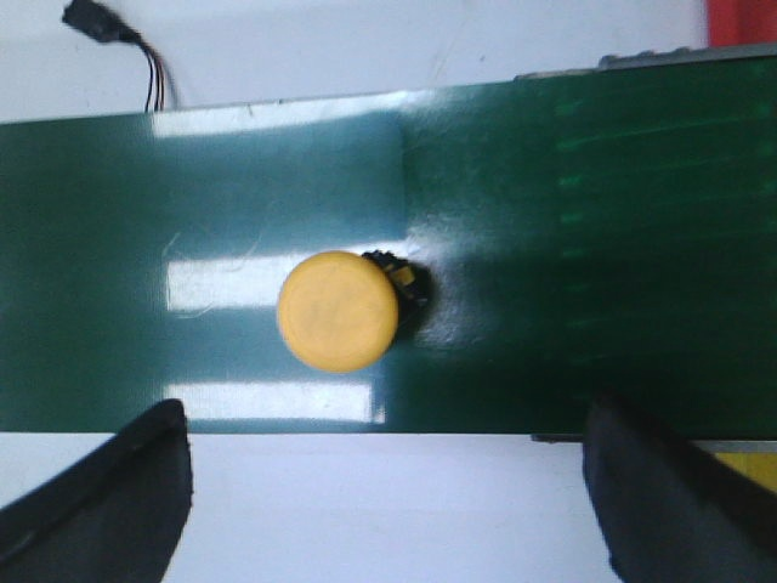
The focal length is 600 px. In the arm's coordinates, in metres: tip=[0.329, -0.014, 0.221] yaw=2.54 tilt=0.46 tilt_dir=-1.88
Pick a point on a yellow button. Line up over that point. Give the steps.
Yellow button: at (338, 309)
Spot straight below the gripper: (442, 378)
Gap right in the image: about -0.026 m
Gap up in the image: about 0.027 m
Image right, in the arm's axes = (cos(yaw), sin(yaw)) = (cos(2.54), sin(2.54)) = (-0.824, 0.566)
Image up, in the arm's axes = (-sin(yaw), cos(yaw)) = (-0.566, -0.824)
Move = gap right * image right + gap up * image up = -0.026 * (-0.824, 0.566) + 0.027 * (-0.566, -0.824) = (0.006, -0.037) m
Target = tip + move = (0.329, -0.014) + (0.006, -0.037) = (0.335, -0.051) m
Distance to move = sqrt(0.006^2 + (-0.037)^2) = 0.037 m
Lined up to begin with (within 0.02 m)? 0.037 >= 0.02, so no
